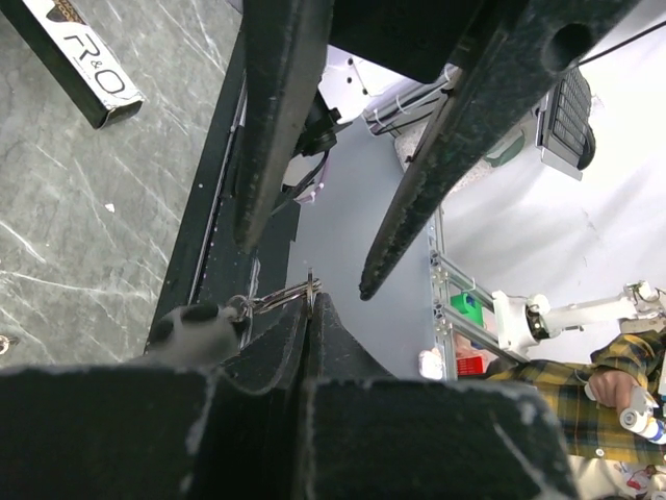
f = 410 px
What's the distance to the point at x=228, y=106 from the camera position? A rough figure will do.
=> around 57 cm
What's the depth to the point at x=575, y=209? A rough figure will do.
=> around 125 cm
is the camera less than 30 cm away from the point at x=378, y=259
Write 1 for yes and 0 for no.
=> 1
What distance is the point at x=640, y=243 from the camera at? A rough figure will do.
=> around 131 cm
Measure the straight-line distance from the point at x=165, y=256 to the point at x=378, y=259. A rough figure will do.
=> around 37 cm
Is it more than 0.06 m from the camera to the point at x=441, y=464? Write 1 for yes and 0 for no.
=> 0
